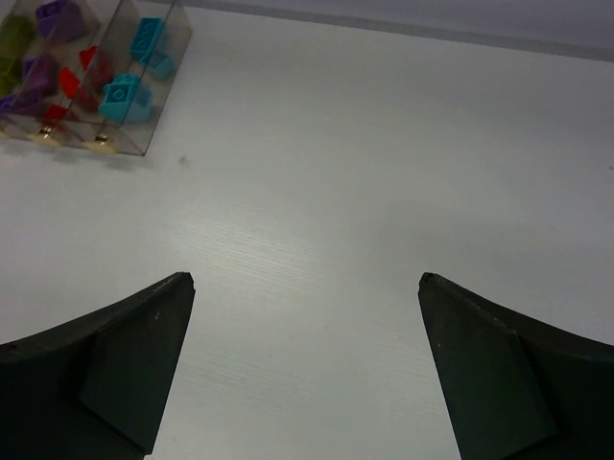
How far back from the lens is pixel (444, 134)? I need it in cm.
about 45.2 cm
Which one is more distant from the lens: pixel (593, 247) or pixel (569, 79)?
pixel (569, 79)
How much extra distance from the camera does pixel (413, 340) have compared with pixel (101, 347)? I need it in cm.
about 28.8 cm
Depth reading at pixel (233, 378)? I need it in cm.
about 38.0 cm
